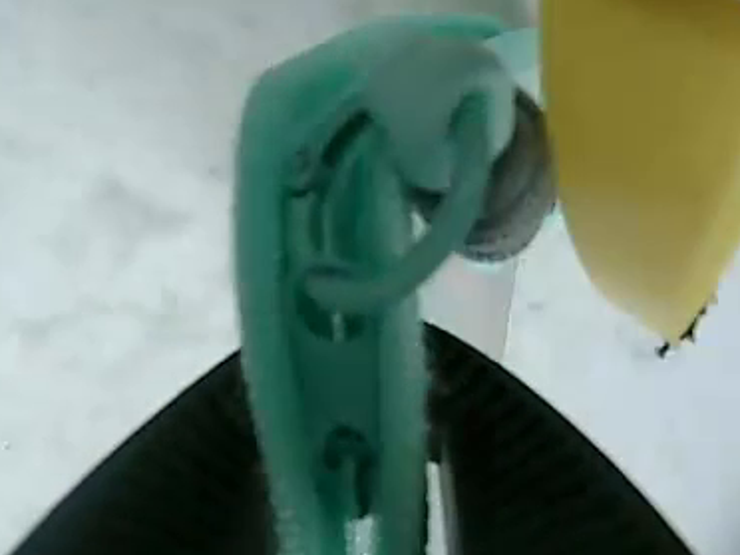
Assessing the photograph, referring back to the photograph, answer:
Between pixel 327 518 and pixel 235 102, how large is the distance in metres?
0.136

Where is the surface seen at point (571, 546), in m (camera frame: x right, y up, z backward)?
(0.022, -0.029, -0.098)

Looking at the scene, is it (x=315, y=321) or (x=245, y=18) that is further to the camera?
(x=245, y=18)

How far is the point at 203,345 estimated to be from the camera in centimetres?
25.4

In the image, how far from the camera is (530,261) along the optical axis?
29.4 cm

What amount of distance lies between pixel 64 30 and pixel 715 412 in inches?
11.48

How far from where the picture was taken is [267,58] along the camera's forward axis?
22.8 cm

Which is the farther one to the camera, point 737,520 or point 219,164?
point 737,520

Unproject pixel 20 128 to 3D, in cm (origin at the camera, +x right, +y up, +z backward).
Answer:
(-8.0, 3.4, -21.0)

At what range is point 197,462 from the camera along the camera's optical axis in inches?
4.37

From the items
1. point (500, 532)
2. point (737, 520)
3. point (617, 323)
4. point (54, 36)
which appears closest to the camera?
point (500, 532)

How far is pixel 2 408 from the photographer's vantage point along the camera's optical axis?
0.776 feet

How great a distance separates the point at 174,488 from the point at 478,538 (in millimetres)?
36

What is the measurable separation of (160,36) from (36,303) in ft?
0.239

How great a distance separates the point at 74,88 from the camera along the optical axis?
212 mm

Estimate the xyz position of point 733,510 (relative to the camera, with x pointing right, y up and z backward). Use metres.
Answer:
(0.165, -0.106, -0.404)

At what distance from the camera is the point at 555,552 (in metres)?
0.098

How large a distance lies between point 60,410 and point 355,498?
146mm

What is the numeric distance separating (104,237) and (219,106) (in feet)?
0.144

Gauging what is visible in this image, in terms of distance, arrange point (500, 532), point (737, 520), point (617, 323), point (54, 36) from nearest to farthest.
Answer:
point (500, 532)
point (54, 36)
point (617, 323)
point (737, 520)

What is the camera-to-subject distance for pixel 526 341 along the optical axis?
0.308 m

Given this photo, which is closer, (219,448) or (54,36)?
(219,448)

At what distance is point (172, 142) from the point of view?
227 mm
